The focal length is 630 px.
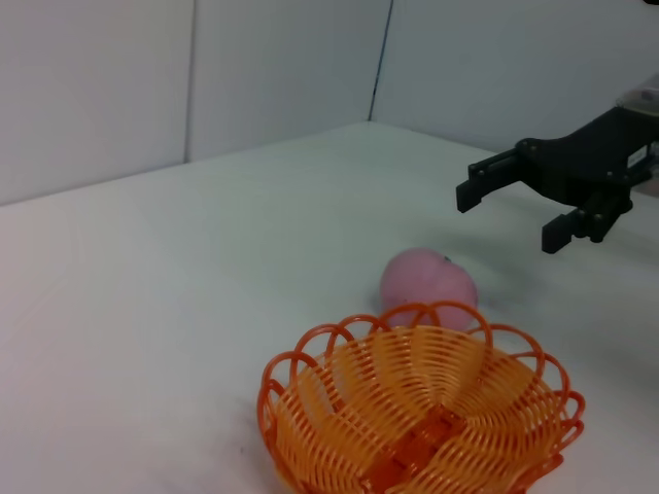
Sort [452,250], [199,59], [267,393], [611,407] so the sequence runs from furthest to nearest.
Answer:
[199,59] → [452,250] → [611,407] → [267,393]

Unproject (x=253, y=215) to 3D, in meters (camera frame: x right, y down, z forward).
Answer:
(-0.059, -0.030, 0.541)

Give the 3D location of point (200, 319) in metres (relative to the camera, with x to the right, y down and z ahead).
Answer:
(-0.074, 0.042, 0.383)

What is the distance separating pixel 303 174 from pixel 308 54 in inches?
6.41

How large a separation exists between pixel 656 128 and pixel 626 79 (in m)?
0.42

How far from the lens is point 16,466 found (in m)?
0.26

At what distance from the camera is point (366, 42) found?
0.82 m

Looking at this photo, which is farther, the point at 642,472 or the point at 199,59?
the point at 199,59

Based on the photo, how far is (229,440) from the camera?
29.3cm

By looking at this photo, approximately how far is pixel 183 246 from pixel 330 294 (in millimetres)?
120

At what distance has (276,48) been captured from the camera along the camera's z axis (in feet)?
2.22

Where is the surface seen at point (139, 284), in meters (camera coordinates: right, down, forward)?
(-0.119, 0.023, 0.411)

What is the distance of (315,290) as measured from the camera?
43.4 centimetres

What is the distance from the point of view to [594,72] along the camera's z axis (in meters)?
0.76

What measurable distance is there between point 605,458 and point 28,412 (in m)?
0.28

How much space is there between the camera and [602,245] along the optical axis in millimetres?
584

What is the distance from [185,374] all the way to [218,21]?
15.13 inches

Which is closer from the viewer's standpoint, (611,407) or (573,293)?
(611,407)

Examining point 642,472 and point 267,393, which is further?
point 642,472

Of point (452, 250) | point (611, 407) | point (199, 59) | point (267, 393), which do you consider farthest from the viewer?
point (199, 59)

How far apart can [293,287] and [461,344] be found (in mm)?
136

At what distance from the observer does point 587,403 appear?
1.170ft

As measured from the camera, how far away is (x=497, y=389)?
32.9cm
